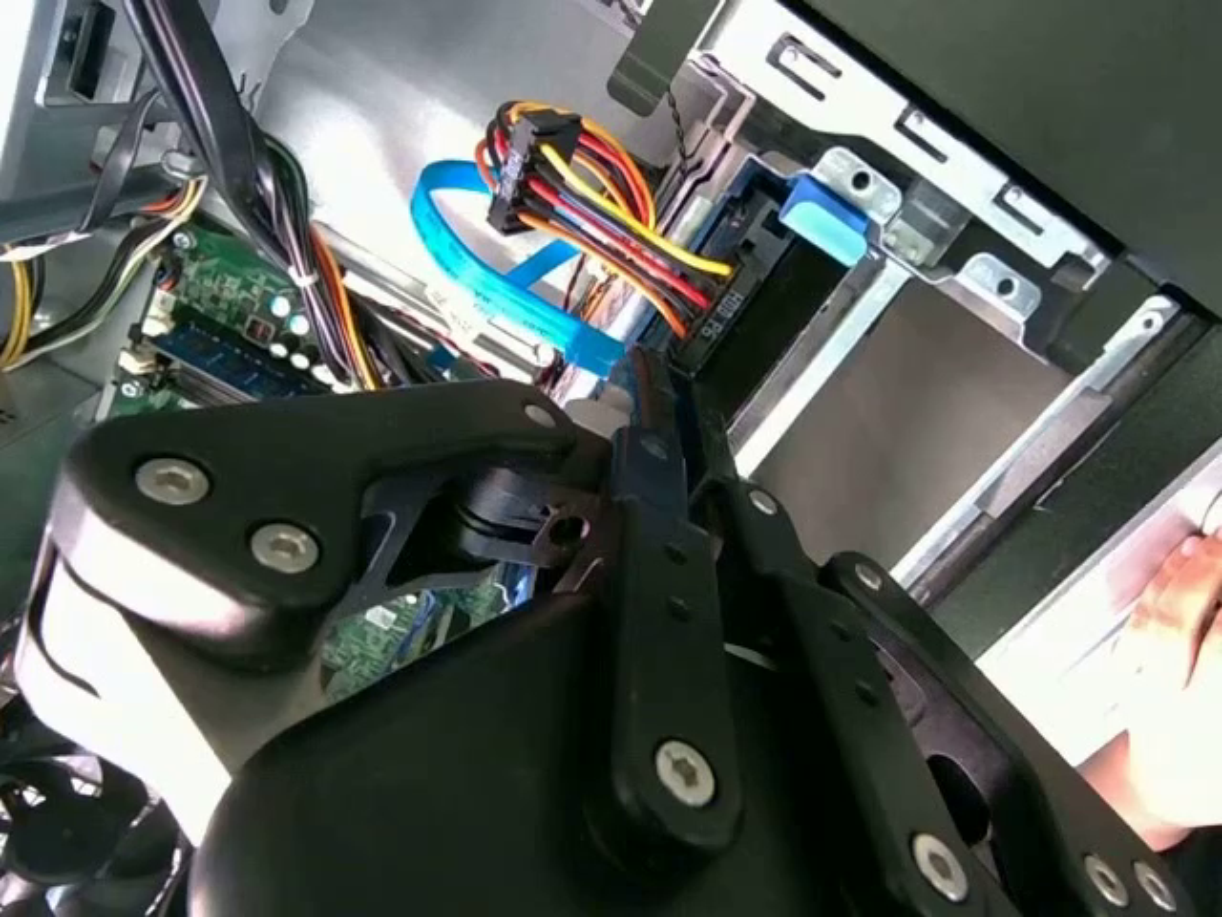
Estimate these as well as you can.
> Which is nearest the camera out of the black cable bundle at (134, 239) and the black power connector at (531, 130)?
the black power connector
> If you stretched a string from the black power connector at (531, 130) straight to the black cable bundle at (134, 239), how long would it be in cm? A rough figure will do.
22 cm
